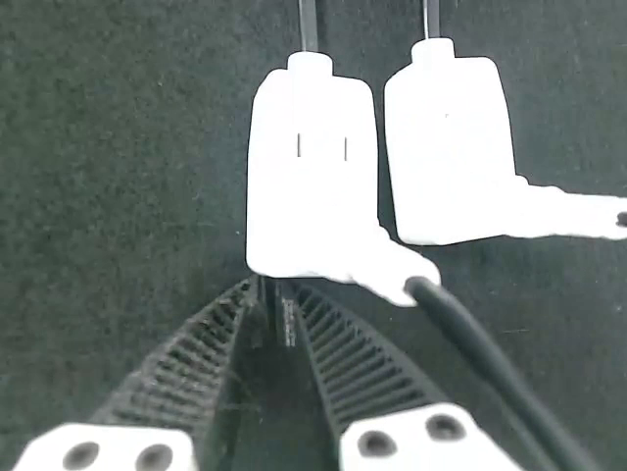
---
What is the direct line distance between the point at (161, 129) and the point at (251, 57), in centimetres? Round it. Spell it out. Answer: Three centimetres
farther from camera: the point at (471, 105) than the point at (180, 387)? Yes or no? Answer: Yes
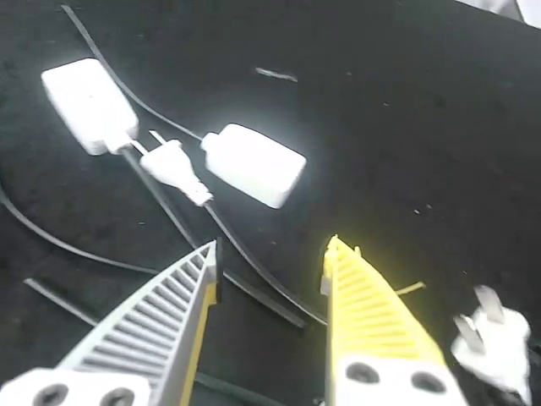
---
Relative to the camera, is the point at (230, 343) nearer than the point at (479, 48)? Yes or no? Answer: Yes
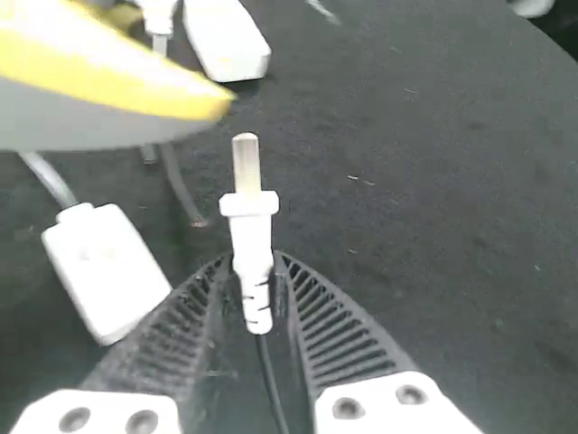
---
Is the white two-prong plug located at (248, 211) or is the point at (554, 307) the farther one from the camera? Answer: The point at (554, 307)
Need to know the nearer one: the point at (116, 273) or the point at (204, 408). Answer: The point at (204, 408)
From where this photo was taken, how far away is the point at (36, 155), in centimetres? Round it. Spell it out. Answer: Eighteen centimetres
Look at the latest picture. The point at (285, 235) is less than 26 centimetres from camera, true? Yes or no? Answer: Yes
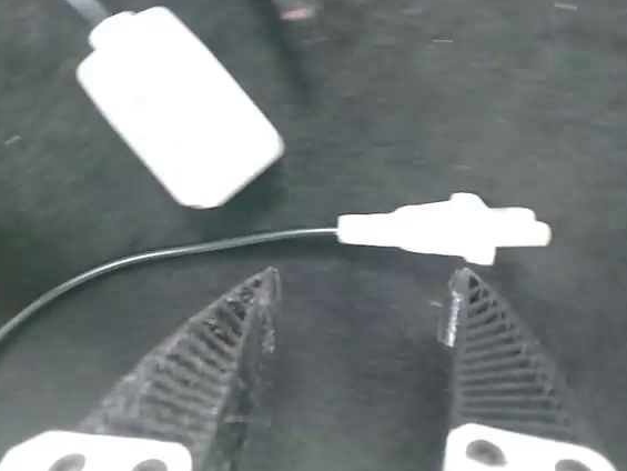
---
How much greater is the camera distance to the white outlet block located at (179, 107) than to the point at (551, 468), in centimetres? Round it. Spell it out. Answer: Six centimetres
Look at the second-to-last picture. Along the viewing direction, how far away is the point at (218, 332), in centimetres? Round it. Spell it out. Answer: Ten centimetres
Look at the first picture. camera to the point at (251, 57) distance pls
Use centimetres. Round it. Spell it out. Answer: Twelve centimetres
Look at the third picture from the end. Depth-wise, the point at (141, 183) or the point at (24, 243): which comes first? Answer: The point at (24, 243)
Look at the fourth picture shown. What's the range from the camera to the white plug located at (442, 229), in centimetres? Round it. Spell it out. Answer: Fourteen centimetres
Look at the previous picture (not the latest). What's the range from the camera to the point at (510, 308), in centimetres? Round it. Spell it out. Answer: Twenty-three centimetres
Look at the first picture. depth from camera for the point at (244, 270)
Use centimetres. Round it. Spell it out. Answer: Twelve centimetres
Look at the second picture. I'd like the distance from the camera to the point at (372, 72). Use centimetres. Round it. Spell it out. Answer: Thirty centimetres
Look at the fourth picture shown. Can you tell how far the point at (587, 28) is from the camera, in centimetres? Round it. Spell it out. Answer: Fifteen centimetres
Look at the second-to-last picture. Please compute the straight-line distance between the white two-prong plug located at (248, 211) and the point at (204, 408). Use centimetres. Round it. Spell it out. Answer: Five centimetres
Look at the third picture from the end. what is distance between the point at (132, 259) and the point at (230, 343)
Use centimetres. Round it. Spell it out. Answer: Six centimetres
